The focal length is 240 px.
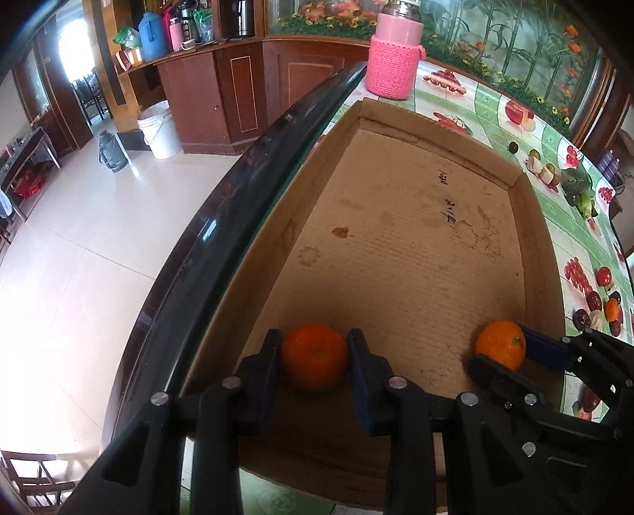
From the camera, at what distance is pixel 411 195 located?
0.182 m

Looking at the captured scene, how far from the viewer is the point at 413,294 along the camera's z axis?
0.464ft

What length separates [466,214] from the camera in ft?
0.579

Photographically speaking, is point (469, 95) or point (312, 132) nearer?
point (312, 132)

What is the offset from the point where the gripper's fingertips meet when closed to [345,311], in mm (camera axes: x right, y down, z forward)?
(19, -13, 5)

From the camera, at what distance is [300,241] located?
6.19 inches

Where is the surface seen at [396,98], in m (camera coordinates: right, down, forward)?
(0.128, -0.270, 0.288)

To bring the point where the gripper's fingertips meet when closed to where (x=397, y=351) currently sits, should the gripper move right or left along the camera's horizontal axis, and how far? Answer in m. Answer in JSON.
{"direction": "right", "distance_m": 0.047}

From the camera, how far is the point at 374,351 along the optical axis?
12.5 cm

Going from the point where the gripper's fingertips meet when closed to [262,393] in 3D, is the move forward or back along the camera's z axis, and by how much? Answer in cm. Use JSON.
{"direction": "back", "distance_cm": 5.6}

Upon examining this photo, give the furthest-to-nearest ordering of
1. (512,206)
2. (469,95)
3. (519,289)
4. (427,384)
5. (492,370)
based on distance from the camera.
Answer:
(469,95)
(512,206)
(519,289)
(427,384)
(492,370)

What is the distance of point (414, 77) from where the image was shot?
262 millimetres

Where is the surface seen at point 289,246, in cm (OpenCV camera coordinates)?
(-1.5, -1.6, 15.1)

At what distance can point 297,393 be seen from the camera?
0.114 meters

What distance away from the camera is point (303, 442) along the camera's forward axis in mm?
102

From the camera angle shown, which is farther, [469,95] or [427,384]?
[469,95]

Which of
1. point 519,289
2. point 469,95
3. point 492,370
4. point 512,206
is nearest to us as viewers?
point 492,370

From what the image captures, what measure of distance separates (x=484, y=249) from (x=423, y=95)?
1.175ft

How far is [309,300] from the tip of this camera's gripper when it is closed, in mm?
21

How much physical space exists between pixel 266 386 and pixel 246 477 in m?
0.069

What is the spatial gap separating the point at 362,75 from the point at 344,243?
0.403m

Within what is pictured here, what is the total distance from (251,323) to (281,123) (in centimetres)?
22.8

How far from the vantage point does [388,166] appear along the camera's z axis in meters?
0.199

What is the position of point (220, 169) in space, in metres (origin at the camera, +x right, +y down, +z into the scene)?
(-0.544, -0.608, 1.264)

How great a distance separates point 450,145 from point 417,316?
7.61 inches

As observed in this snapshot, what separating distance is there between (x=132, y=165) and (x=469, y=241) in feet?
6.776

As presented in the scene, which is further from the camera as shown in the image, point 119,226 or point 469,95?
point 119,226
